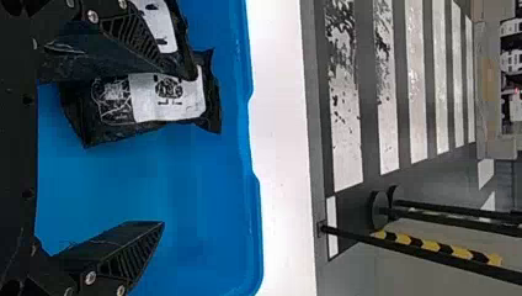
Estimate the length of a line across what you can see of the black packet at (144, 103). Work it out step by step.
Physical span ≈ 13.1 cm
Endpoints: (67, 117), (219, 90)
Span in the image = √((219 - 67)² + (117 - 90)²) = 154 px
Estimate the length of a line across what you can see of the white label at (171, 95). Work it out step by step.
Physical span ≈ 6.3 cm
Endpoints: (132, 100), (203, 92)
Span in the image = √((203 - 132)² + (100 - 92)²) = 71 px
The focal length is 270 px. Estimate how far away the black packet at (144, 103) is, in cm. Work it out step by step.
Distance = focal length × physical span / span in the image = 270 × 13.1 / 154 = 23.0 cm
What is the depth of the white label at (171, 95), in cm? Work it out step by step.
Distance = focal length × physical span / span in the image = 270 × 6.3 / 71 = 24.0 cm
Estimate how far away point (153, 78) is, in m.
0.23
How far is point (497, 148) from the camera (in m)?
5.24
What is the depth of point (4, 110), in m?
0.08
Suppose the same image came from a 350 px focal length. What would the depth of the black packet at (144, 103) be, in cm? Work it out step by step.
Distance = focal length × physical span / span in the image = 350 × 13.1 / 154 = 29.8 cm
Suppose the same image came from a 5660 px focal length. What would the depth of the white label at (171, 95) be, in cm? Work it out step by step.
Distance = focal length × physical span / span in the image = 5660 × 6.3 / 71 = 502.2 cm
